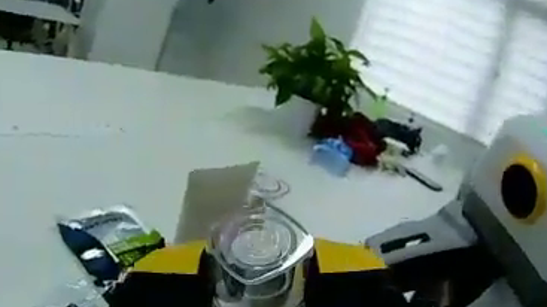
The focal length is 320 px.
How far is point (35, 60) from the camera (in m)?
0.830
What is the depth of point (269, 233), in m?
0.096
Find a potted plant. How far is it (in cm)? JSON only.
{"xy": [315, 78], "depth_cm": 93.2}
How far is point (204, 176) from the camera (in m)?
0.173
